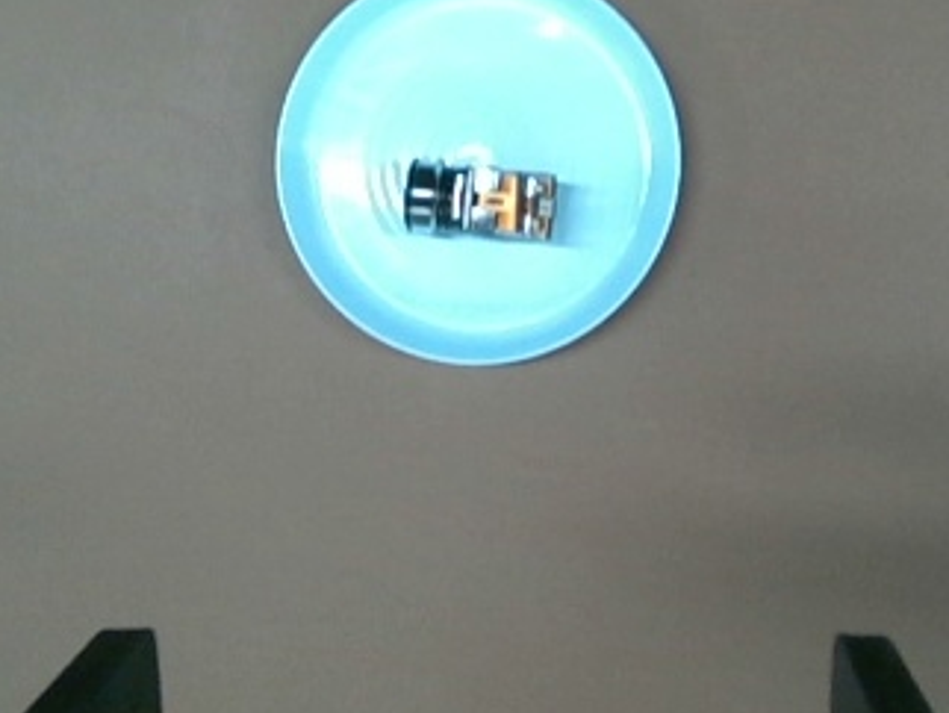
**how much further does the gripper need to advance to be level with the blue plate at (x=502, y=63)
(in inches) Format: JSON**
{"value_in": 15.1}

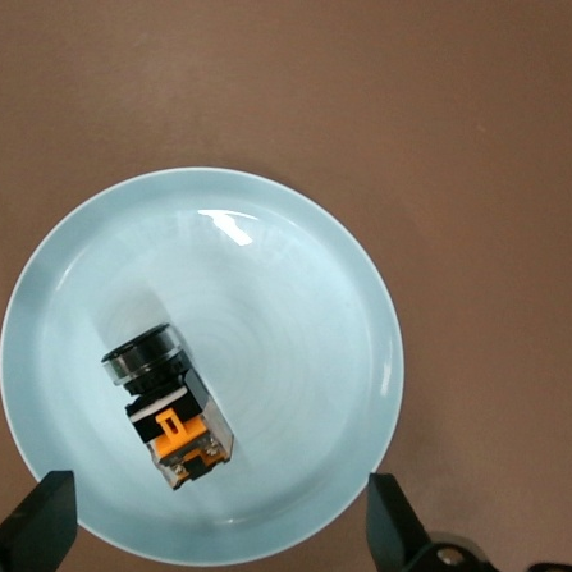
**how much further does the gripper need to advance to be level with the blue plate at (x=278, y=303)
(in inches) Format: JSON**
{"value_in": 3.1}

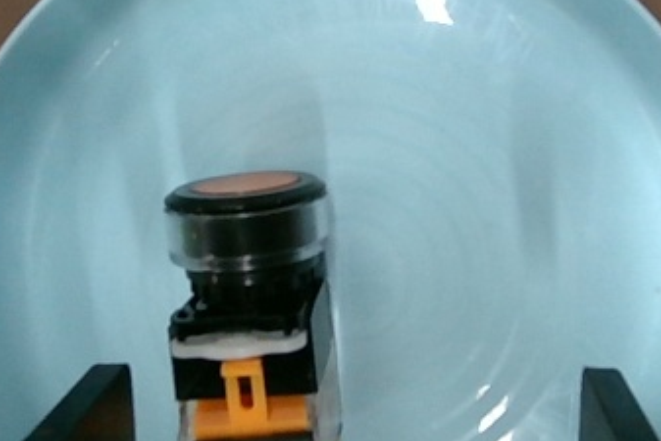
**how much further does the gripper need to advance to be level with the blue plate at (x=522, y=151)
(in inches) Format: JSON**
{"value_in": 0.8}

